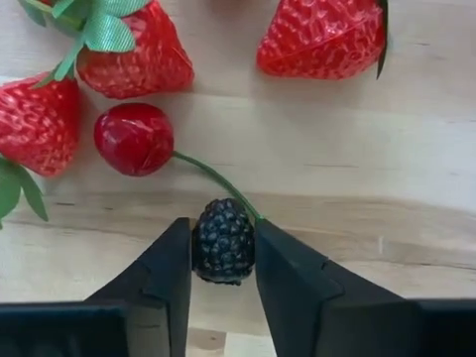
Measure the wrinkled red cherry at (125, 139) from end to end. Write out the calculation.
Real size: about 2.5 cm
Endpoints: (94, 139), (173, 139)
Apparent size = 173 - 94 = 79 px
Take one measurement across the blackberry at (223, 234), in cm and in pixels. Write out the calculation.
Real size: about 2.6 cm
Endpoints: (223, 199), (223, 283)
Apparent size = 283 - 199 = 84 px
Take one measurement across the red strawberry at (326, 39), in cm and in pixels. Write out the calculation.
Real size: about 3.2 cm
Endpoints: (262, 39), (385, 39)
Apparent size = 385 - 262 = 123 px
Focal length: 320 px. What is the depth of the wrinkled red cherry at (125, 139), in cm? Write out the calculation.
Depth = focal length * real size / apparent size = 320 * 2.5 / 79 = 10.1 cm
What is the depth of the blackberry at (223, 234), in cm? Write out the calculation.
Depth = focal length * real size / apparent size = 320 * 2.6 / 84 = 9.9 cm
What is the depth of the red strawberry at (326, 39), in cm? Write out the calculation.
Depth = focal length * real size / apparent size = 320 * 3.2 / 123 = 8.3 cm
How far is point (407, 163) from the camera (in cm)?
10.8
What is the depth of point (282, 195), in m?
0.113
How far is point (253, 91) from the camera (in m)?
0.107
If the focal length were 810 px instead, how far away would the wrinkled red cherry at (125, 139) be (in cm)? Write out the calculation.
Depth = focal length * real size / apparent size = 810 * 2.5 / 79 = 25.6 cm
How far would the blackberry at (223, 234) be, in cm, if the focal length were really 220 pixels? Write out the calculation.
Depth = focal length * real size / apparent size = 220 * 2.6 / 84 = 6.8 cm
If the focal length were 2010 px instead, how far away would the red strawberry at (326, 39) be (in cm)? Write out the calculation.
Depth = focal length * real size / apparent size = 2010 * 3.2 / 123 = 52.3 cm
